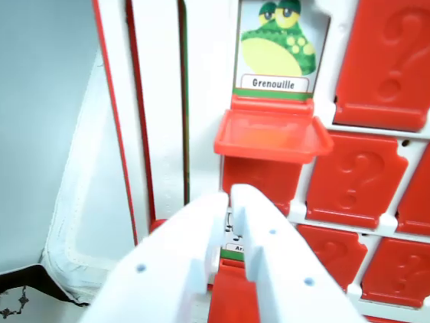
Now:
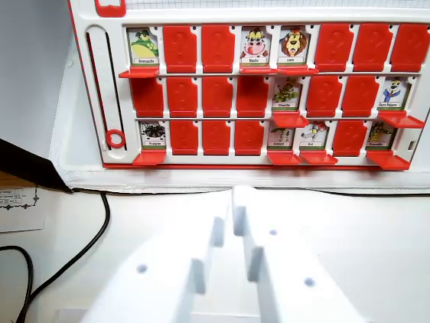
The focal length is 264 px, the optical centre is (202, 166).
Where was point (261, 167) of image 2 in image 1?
out of view
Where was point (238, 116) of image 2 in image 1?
out of view
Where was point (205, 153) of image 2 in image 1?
[365, 297]
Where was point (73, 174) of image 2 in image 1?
[85, 275]
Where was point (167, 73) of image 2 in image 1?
[333, 124]
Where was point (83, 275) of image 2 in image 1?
out of view
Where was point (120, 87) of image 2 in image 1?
[197, 145]
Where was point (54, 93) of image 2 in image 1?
[71, 116]
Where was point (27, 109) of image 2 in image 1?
[0, 165]
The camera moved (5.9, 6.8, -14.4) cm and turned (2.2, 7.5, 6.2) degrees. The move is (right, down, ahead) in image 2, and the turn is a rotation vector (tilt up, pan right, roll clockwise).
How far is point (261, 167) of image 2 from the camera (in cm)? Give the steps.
Match in image 1: out of view, so can't triangulate
Estimated depth ≈ 27.4 cm
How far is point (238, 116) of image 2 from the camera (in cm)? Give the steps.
Match in image 1: out of view, so can't triangulate
Estimated depth ≈ 24.9 cm
